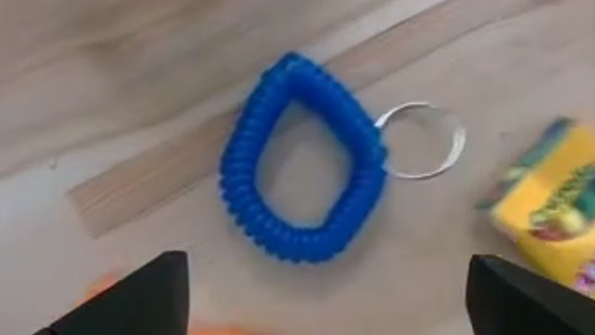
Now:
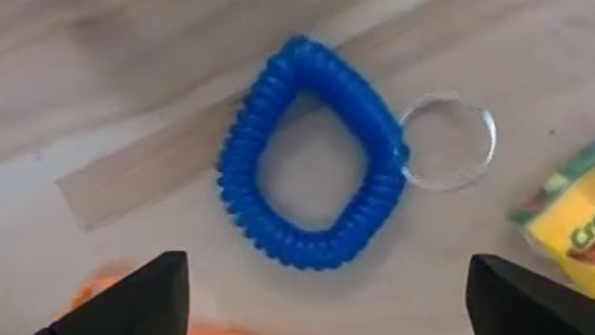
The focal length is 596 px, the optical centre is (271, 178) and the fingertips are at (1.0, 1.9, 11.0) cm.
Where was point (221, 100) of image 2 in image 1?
[222, 111]
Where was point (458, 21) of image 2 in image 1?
[419, 42]
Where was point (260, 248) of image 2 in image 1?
[259, 244]
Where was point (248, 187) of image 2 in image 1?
[247, 188]
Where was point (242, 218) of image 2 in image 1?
[242, 218]
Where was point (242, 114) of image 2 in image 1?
[241, 121]
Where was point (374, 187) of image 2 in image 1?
[359, 184]
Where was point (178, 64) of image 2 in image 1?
[184, 81]
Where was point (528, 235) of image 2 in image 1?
[493, 219]
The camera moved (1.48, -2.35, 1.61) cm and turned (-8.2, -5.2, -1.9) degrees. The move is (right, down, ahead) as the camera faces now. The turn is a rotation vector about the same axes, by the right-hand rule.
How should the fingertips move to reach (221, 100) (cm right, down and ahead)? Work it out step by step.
Match in image 1: (222, 111)
Lens distortion: small
Without the rotation = (222, 111) rotated by (8.2, 5.2, 1.9) degrees = (279, 22)
Shift in y = 22 - 100 = -78 px
Pixels from centre = 22 - 178 = -156 px
Depth = (focal length * move down - pixels from centre * move ahead) / shift = (596 * (-2.35) - (-156) * 1.61) / (-78) = (-1400.6 - (-251.16)) / (-78) = -1149.44 / (-78) = 14.7 cm
Right of the camera = (x - centre x) * depth / focal length = (221 - 271) * 14.7 / 596 = -1.2 cm
Down from the camera = (y - centre y) * depth / focal length = (100 - 178) * 14.7 / 596 = -1.9 cm
From the fingertips = (right, down, depth) - fingertips = (-1.2, -1.9, 14.7) - (1.0, 1.9, 11.0) = (-2.2, -3.8, 3.7) cm
Between the fingers? no
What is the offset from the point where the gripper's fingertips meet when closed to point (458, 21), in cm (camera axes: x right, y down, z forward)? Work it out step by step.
Match in image 1: (419, 42)
Lens distortion: small
Without the rotation = (419, 42) rotated by (8.2, 5.2, 1.9) degrees = (492, -50)
Shift in y = -50 - 21 = -71 px
Pixels from centre = -50 - 178 = -228 px
Depth = (focal length * move down - pixels from centre * move ahead) / shift = (596 * (-2.35) - (-228) * 1.61) / (-71) = (-1400.6 - (-367.08)) / (-71) = -1033.52 / (-71) = 14.6 cm
Right of the camera = (x - centre x) * depth / focal length = (458 - 271) * 14.6 / 596 = 4.6 cm
Down from the camera = (y - centre y) * depth / focal length = (21 - 178) * 14.6 / 596 = -3.8 cm
From the fingertips = (right, down, depth) - fingertips = (4.6, -3.8, 14.6) - (1.0, 1.9, 11.0) = (3.6, -5.7, 3.6) cm
Between the fingers? no
